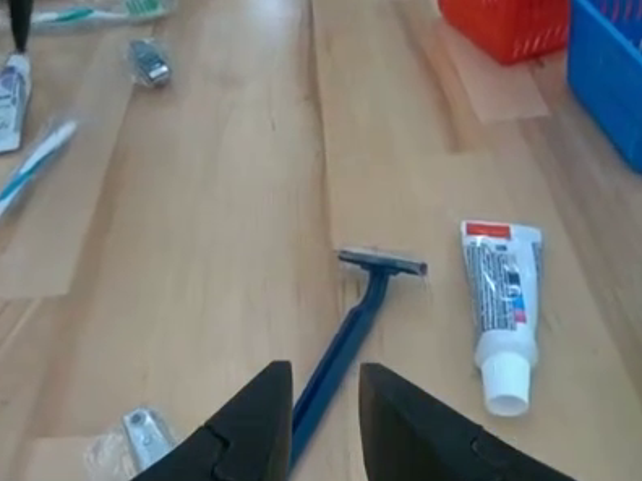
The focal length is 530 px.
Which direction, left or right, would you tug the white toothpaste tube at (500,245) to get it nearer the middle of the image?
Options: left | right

left

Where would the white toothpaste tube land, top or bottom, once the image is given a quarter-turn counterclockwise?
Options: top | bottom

top

